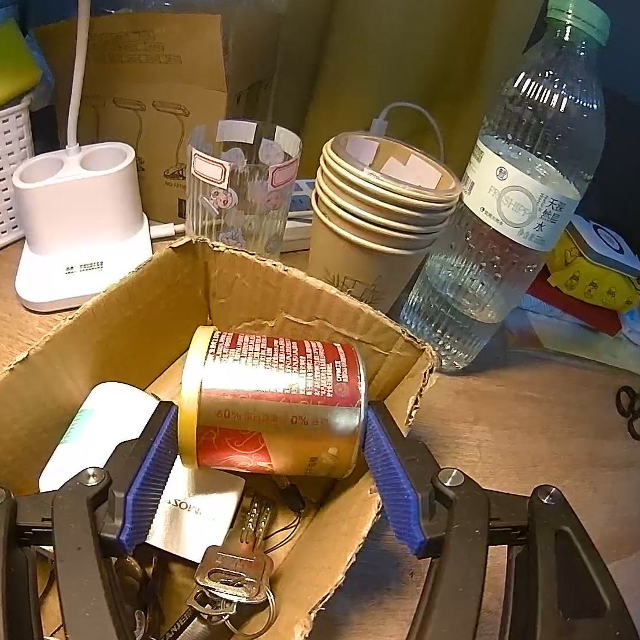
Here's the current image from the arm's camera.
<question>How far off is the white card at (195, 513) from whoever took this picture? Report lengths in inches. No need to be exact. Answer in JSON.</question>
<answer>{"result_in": 5}</answer>
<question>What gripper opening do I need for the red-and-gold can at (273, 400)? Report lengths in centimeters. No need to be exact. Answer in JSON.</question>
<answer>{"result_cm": 6}</answer>
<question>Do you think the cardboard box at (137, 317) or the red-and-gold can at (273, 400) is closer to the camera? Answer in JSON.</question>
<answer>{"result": "red-and-gold can"}</answer>
